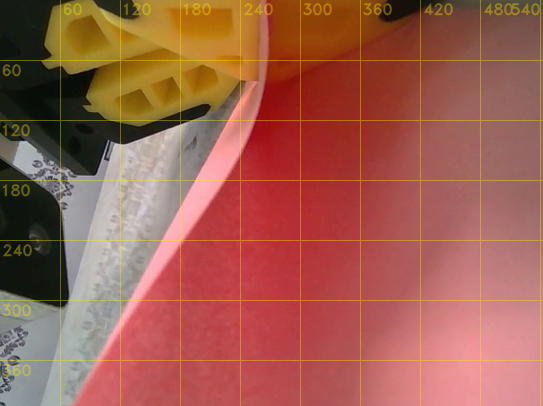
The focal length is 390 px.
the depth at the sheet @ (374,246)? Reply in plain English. The sheet @ (374,246) has a depth from the camera of 6.0 cm.
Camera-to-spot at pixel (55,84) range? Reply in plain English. Relative to the camera, the spot at pixel (55,84) sits at a depth of 10.4 cm.
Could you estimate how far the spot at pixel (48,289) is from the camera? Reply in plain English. Looking through the camera, the spot at pixel (48,289) is about 9.8 cm away.
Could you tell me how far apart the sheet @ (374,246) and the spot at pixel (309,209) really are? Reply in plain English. Measured point to point, the sheet @ (374,246) and the spot at pixel (309,209) are 1.5 cm apart.
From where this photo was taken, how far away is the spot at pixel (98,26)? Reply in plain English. The spot at pixel (98,26) lies at roughly 8.9 cm from the camera.
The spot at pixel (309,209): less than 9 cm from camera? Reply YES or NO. YES
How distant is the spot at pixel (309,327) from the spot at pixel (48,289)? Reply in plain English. The vector from the spot at pixel (48,289) to the spot at pixel (309,327) has a length of 7.2 cm.
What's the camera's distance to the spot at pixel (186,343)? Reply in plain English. Measured from the camera, the spot at pixel (186,343) is 6.9 cm away.
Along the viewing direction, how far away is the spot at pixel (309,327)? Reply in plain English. Along the camera's viewing axis, the spot at pixel (309,327) is 6.4 cm out.
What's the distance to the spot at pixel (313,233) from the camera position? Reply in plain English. Seen from the camera, the spot at pixel (313,233) lies at a depth of 6.9 cm.
